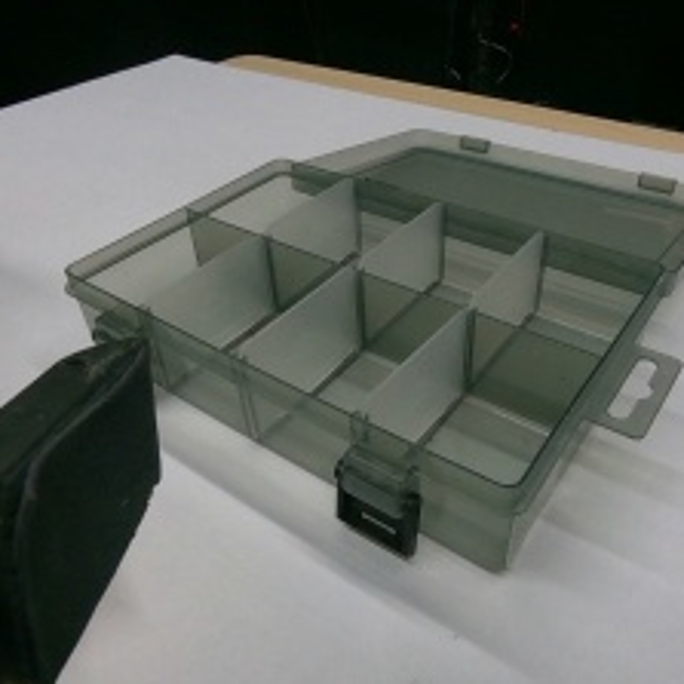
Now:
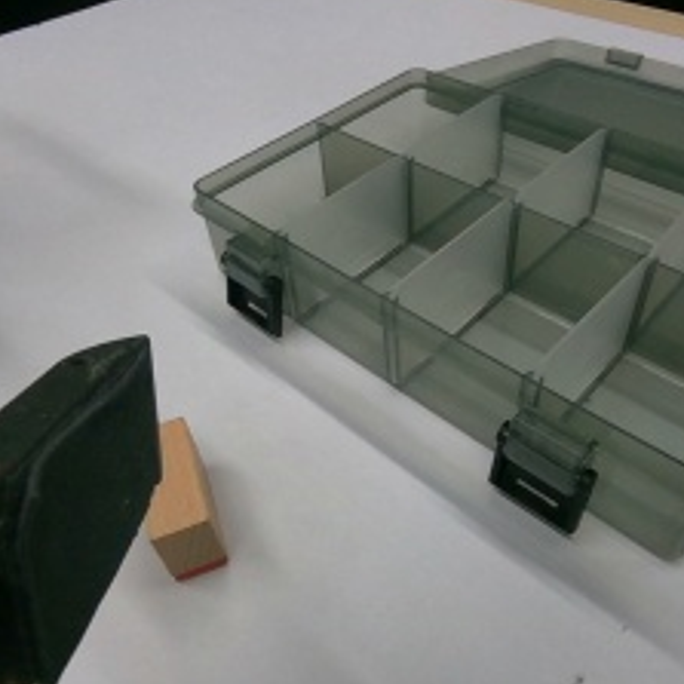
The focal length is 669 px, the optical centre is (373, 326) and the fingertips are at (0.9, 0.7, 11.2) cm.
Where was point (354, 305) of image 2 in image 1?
[213, 369]
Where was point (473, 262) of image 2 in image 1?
[322, 323]
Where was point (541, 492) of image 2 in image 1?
[381, 521]
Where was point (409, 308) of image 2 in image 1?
[257, 366]
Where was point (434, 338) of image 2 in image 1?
[288, 395]
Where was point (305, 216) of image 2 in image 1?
[166, 291]
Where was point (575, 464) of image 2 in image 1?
[399, 489]
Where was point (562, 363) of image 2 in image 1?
[389, 402]
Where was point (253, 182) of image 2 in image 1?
[125, 265]
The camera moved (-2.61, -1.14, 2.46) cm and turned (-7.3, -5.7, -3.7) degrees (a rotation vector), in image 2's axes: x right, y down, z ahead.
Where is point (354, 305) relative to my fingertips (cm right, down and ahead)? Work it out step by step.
Same point in image 1: (213, 369)
Lens distortion: small
With the camera's turn undone = (213, 369) rotated by (7.3, 5.7, 3.7) degrees = (282, 276)
Shift in x = 282 − 354 = -72 px
Pixels from centre = 282 − 373 = -91 px
Depth = (focal length × move right − pixels from centre × move ahead) / shift = (669 × (-2.61) − (-91) × 2.46) / (-72) = (-1746.09 − (-223.86)) / (-72) = -1522.23 / (-72) = 21.1 cm
Right of the camera = (x − centre x) × depth / focal length = (354 − 373) × 21.1 / 669 = -0.6 cm
Down from the camera = (y − centre y) × depth / focal length = (305 − 326) × 21.1 / 669 = -0.7 cm
From the fingertips = (right, down, depth) − fingertips = (-0.6, -0.7, 21.1) − (0.9, 0.7, 11.2) = (-1.5, -1.4, 9.9) cm
Would closing now pinch that exact spot? no
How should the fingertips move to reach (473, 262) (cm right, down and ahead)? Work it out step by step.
Same point in image 1: (322, 323)
Lens distortion: small
With the camera's turn undone = (322, 323) rotated by (7.3, 5.7, 3.7) degrees = (392, 236)
Shift in x = 392 − 473 = -81 px
Pixels from centre = 392 − 373 = 19 px
Depth = (focal length × move right − pixels from centre × move ahead) / shift = (669 × (-2.61) − 19 × 2.46) / (-81) = (-1746.09 − 46.74) / (-81) = -1792.83 / (-81) = 22.1 cm
Right of the camera = (x − centre x) × depth / focal length = (473 − 373) × 22.1 / 669 = 3.3 cm
Down from the camera = (y − centre y) × depth / focal length = (262 − 326) × 22.1 / 669 = -2.1 cm
From the fingertips = (right, down, depth) − fingertips = (3.3, -2.1, 22.1) − (0.9, 0.7, 11.2) = (2.4, -2.8, 10.9) cm
Would closing now pinch that exact spot? no
